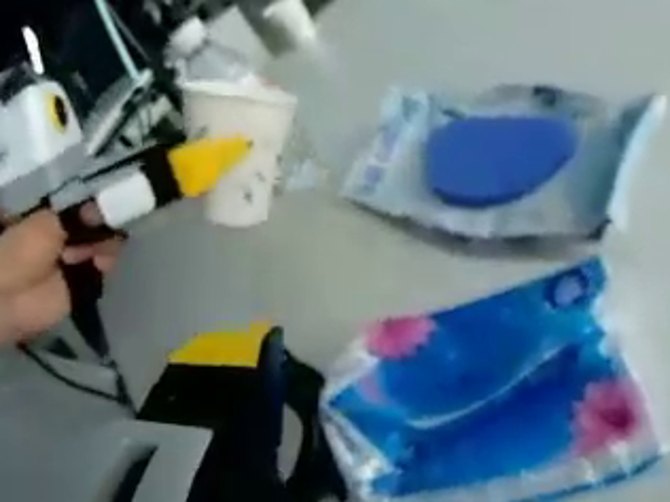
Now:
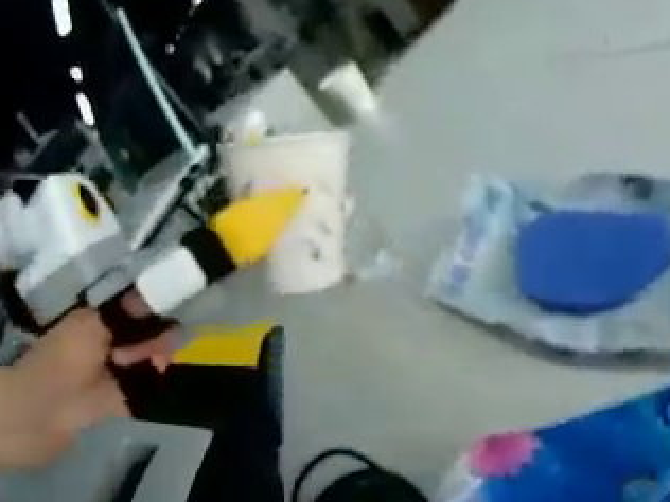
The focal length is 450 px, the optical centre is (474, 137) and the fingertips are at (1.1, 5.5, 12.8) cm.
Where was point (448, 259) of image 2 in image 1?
[363, 161]
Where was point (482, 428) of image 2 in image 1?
[381, 311]
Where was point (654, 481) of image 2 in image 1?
[533, 353]
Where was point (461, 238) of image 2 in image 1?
[376, 141]
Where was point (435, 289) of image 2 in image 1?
[350, 190]
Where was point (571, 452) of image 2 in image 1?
[463, 332]
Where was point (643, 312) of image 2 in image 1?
[537, 203]
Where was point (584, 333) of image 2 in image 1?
[480, 221]
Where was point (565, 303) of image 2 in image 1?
[466, 197]
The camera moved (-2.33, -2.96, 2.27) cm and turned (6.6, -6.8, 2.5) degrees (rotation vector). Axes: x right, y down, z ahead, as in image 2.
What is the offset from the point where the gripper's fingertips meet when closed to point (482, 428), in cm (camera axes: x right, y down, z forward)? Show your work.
In image 1: (381, 311)
Lens distortion: too large to triangulate
Depth ≈ 21.3 cm
Right of the camera ≈ 0.4 cm
Down from the camera ≈ 16.3 cm
Offset = (right, down, depth) - fingertips = (0.4, 16.3, 21.3) - (1.1, 5.5, 12.8) = (-0.7, 10.8, 8.5) cm
Would closing now pinch that exact spot? no
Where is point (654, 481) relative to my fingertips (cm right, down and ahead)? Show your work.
In image 1: (533, 353)
Lens distortion: too large to triangulate
Depth ≈ 13.4 cm
Right of the camera ≈ 7.4 cm
Down from the camera ≈ 14.3 cm
Offset = (right, down, depth) - fingertips = (7.4, 14.3, 13.4) - (1.1, 5.5, 12.8) = (6.3, 8.8, 0.6) cm
Would closing now pinch that exact spot? no
